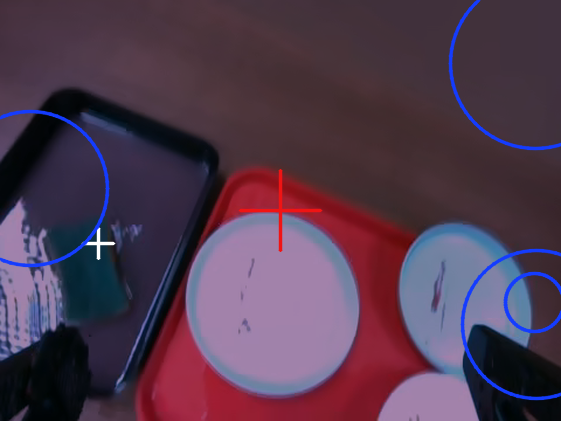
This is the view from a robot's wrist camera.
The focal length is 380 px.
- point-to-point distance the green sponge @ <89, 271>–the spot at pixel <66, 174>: 12.0 centimetres
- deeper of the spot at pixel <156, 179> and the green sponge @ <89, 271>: the spot at pixel <156, 179>
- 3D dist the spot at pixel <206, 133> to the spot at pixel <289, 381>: 30.0 centimetres
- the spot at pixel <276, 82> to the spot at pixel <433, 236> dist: 29.9 centimetres
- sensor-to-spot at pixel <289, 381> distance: 37.8 centimetres
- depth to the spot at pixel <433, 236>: 48.0 centimetres
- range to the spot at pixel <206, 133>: 47.2 centimetres
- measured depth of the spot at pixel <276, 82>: 54.1 centimetres
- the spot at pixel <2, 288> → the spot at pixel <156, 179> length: 17.5 centimetres
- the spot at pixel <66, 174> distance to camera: 39.5 centimetres
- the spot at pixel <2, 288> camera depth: 33.6 centimetres
